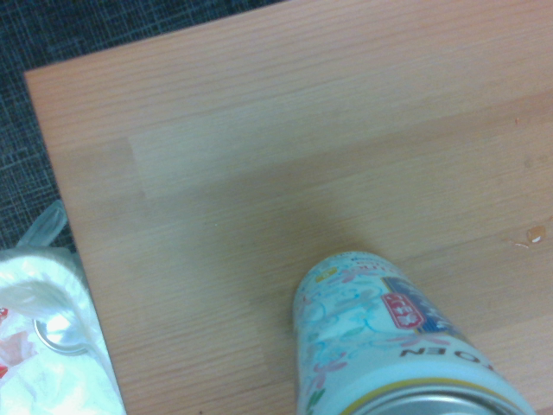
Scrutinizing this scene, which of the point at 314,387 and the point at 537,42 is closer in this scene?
the point at 314,387

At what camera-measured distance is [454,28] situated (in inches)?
7.86

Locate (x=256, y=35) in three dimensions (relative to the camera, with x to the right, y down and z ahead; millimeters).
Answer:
(-8, -63, 199)

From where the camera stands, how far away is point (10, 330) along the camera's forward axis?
36.3 cm

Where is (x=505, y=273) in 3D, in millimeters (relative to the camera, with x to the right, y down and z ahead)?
(91, 29, 211)

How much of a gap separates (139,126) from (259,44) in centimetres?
5.6

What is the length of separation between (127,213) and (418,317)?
12.2 cm

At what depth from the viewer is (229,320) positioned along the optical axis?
0.212m

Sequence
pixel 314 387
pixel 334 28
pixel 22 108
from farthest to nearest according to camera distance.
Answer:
pixel 22 108, pixel 334 28, pixel 314 387

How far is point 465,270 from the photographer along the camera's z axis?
211mm

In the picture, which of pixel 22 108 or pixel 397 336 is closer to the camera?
pixel 397 336

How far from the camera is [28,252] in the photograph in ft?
0.885

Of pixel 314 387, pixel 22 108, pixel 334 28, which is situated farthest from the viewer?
pixel 22 108

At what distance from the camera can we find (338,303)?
15.5 centimetres

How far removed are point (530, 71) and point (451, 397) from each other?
0.481 ft

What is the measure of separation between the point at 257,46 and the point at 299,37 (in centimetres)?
1.6

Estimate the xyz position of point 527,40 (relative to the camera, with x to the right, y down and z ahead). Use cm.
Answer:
(9.5, -6.1, 20.0)

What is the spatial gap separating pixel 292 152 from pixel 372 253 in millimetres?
52

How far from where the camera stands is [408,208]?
20.8 cm

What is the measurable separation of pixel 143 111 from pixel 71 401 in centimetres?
25.6

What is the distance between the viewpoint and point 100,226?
0.678ft

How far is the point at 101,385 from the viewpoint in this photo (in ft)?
1.185

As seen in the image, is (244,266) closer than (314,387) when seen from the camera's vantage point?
No
